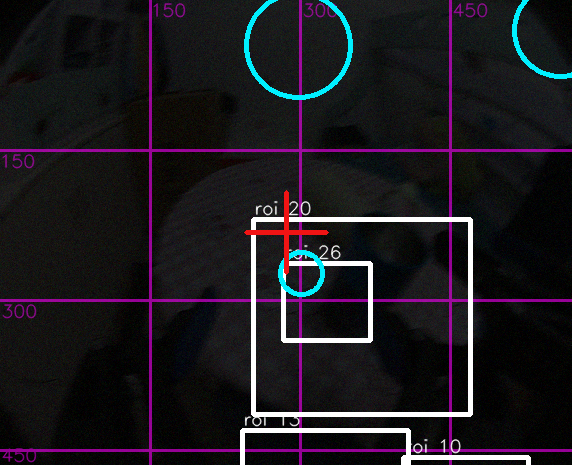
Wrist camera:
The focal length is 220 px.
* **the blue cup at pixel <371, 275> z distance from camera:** 0.148m
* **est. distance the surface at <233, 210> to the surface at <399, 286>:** 0.280m
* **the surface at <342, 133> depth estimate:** 1.513m
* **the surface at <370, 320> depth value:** 0.093m
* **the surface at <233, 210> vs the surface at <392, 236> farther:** The surface at <233, 210>
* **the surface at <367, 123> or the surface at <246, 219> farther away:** The surface at <367, 123>
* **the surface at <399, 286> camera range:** 0.146m
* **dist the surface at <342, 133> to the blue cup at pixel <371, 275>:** 1.612m
